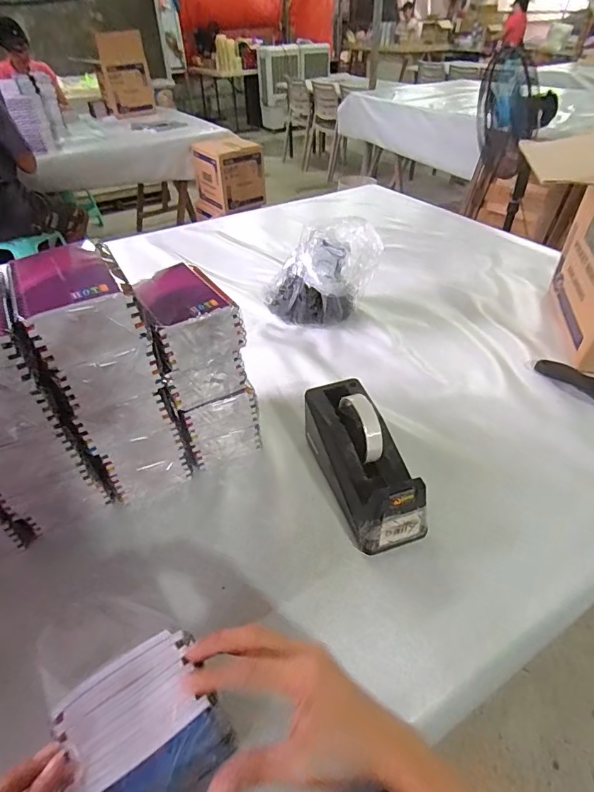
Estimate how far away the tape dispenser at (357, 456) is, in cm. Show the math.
Opposite edges: (329, 383), (404, 544)
Actual span ≈ 21.5 cm
Span in pixels = √((404 - 329)² + (544 - 383)²) = 178 px
Focal length ≈ 440 px
Distance from the camera = focal length · actual span / span in pixels = 440 · 21.5 / 178 = 53.1 cm
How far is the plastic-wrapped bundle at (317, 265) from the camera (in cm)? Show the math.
Opposite edges: (362, 220), (294, 325)
Actual span ≈ 23.5 cm
Span in pixels = √((362 - 294)² + (325 - 220)²) = 125 px
Distance from the camera = focal length · actual span / span in pixels = 440 · 23.5 / 125 = 82.7 cm
